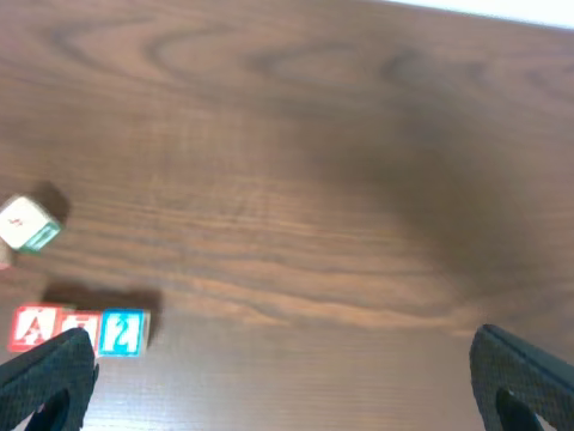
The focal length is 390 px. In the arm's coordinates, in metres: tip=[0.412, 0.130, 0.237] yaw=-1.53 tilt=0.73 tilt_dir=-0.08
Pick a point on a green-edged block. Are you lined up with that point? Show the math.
Green-edged block: at (42, 238)
Spot straight below the gripper: (246, 338)
Offset right in the picture ≈ -0.166 m
Offset up in the picture ≈ 0.075 m
Picture right, in the arm's axes = (cos(yaw), sin(yaw)) = (cos(-1.53), sin(-1.53)) = (0.041, -0.999)
Picture up, in the arm's axes = (-sin(yaw), cos(yaw)) = (0.999, 0.041)
Move = offset right × picture right + offset up × picture up = -0.166 × (0.041, -0.999) + 0.075 × (0.999, 0.041) = (0.068, 0.169) m
New position = tip + move = (0.412, 0.130) + (0.068, 0.169) = (0.480, 0.299) m
Distance to move = √(0.068² + 0.169²) = 0.182 m
Lined up (within 0.02 m)? 0.182 ≥ 0.02, so no
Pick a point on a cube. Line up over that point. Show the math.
Cube: at (20, 222)
Spot straight below the gripper: (246, 338)
Offset right in the picture ≈ -0.175 m
Offset up in the picture ≈ 0.084 m
Picture right, in the arm's axes = (cos(yaw), sin(yaw)) = (cos(-1.53), sin(-1.53)) = (0.041, -0.999)
Picture up, in the arm's axes = (-sin(yaw), cos(yaw)) = (0.999, 0.041)
Move = offset right × picture right + offset up × picture up = -0.175 × (0.041, -0.999) + 0.084 × (0.999, 0.041) = (0.077, 0.178) m
New position = tip + move = (0.412, 0.130) + (0.077, 0.178) = (0.489, 0.308) m
Distance to move = √(0.077² + 0.178²) = 0.194 m
Lined up to begin with (within 0.02 m)? 0.194 ≥ 0.02, so no
